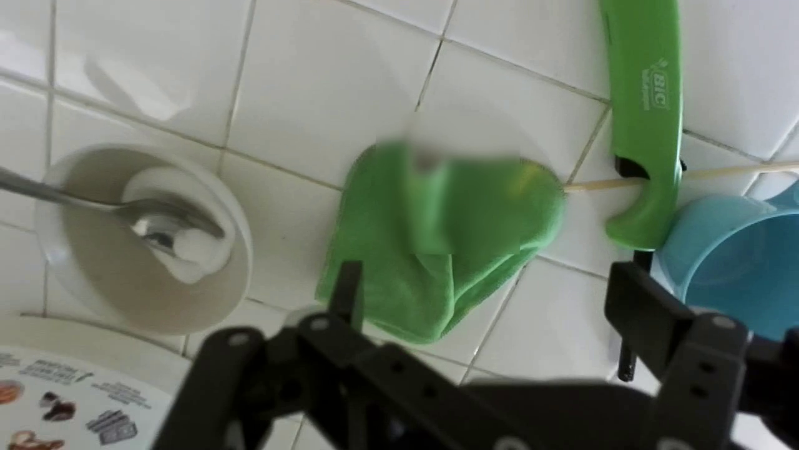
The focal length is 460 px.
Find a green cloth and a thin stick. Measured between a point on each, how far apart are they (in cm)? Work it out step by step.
Green cloth: pixel (445, 225), depth ≈ 30.5 cm
Thin stick: pixel (731, 170), depth ≈ 29.6 cm
Offset across the image ≈ 18.7 cm
Depth offset = 30.5 − 29.6 = 0.9 cm
Straight-line distance = √(offset across the image² + depth offset²) = √(18.7² + 0.9²) = 18.7 cm
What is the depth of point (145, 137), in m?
0.301
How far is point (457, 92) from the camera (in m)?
0.282
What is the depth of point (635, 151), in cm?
27.6
